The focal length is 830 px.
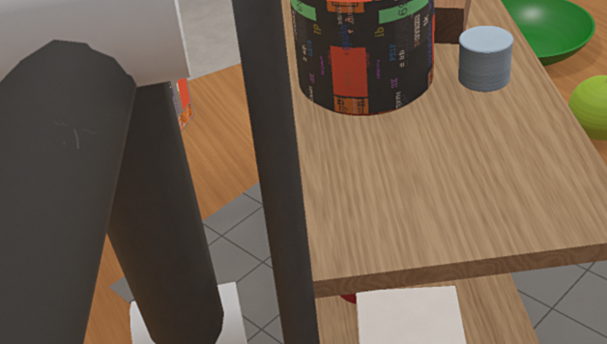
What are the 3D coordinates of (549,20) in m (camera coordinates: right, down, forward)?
(0.300, -0.185, 1.021)

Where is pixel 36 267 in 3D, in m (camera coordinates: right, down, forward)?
(-0.083, 0.030, 0.256)

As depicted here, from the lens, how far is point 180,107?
3.003ft

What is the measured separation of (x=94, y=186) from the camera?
27.1 cm

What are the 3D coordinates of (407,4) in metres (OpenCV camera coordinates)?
(0.059, -0.096, 0.476)

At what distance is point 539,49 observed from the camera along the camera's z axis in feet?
3.250

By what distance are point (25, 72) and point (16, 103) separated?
0.035ft

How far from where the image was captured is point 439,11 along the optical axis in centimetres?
56.8

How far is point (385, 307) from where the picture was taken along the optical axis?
62.9cm

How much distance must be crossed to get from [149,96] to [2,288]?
0.095m

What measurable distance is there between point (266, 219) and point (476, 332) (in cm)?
33.0

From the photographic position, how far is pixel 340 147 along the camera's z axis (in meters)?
0.499

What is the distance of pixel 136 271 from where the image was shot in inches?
15.92

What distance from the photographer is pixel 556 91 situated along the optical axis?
526mm

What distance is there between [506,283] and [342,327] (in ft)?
0.468

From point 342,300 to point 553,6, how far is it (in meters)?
0.527

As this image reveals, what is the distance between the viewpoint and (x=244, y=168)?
866 millimetres
